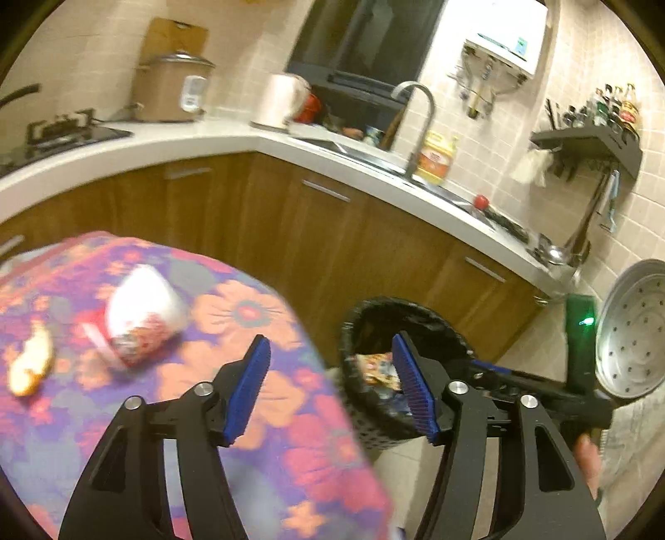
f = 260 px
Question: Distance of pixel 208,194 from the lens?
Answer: Looking through the camera, pixel 208,194 is about 0.622 m away.

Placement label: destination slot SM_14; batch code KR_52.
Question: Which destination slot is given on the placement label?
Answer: Slot SM_14

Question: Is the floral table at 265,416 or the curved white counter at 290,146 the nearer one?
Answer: Measured from the camera, the closer of the floral table at 265,416 and the curved white counter at 290,146 is the floral table.

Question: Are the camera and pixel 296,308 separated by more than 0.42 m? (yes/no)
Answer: Yes

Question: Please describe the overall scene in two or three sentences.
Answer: The scene is a kitchen with tiled walls, wooden cabinets and a white countertop that holds a stove, a cooking appliance and a sink. In the foreground, a table with a colourful floral covering holds a tipped white and red cup and a yellowish scrap. The black jaws of a gripper with blue pads extend into view, and a bin lined with a black bag stands beyond them.

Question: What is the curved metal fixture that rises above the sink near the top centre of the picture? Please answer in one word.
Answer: Faucet

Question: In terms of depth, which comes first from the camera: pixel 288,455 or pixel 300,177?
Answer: When pixel 288,455 and pixel 300,177 are compared by distance to the camera, the closer is pixel 288,455.

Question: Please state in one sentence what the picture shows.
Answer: The picture shows a gripper with blue-padded jaws in a kitchen, in front of a table with a floral covering and a bin lined with a black bag.

